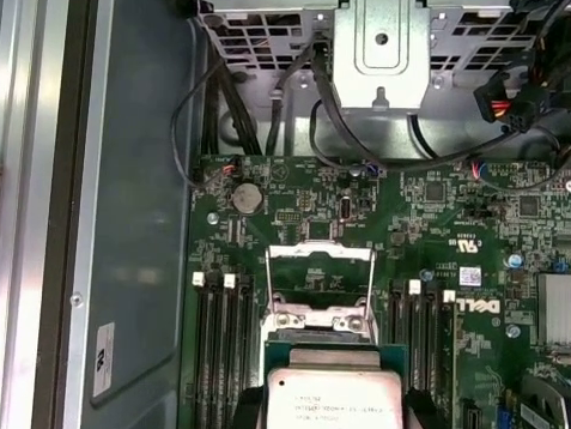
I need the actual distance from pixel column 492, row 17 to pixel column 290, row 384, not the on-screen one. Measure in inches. It's about 8.5 in.
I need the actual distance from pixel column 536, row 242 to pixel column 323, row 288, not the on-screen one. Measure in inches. It's about 5.4 in.
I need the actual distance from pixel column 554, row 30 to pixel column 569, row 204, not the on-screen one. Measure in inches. It's about 4.5 in.
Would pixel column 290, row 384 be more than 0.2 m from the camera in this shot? No.
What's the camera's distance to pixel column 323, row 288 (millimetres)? About 312 mm.
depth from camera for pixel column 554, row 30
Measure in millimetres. Depth: 241 mm.
